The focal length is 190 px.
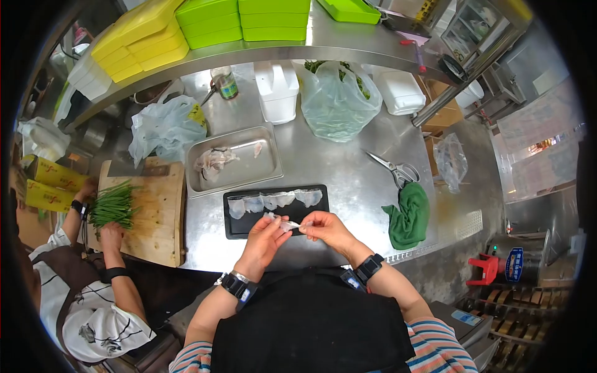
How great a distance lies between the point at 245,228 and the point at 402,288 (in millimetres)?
396

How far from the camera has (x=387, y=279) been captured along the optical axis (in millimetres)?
314

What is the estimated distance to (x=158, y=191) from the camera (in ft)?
1.533

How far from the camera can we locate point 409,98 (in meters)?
0.503

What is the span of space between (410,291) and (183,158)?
0.648 meters

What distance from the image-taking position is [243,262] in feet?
1.179

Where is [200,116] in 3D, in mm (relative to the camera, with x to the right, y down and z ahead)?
(-301, -207, 495)

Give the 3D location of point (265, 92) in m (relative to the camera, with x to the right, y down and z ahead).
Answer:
(-0.080, -0.209, 0.390)

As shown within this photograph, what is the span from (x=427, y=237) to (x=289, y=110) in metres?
0.591

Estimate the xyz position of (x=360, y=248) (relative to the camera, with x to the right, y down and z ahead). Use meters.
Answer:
(0.124, 0.131, 0.369)

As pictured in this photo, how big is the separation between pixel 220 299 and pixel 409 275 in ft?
4.839

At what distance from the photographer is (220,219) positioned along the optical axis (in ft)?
1.619

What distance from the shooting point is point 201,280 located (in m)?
0.537

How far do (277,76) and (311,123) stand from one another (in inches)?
8.43

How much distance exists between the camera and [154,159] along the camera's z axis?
1.553 feet

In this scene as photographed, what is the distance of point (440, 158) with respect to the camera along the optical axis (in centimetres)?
95.4

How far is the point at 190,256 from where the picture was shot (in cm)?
46.5

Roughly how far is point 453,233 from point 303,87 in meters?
1.698
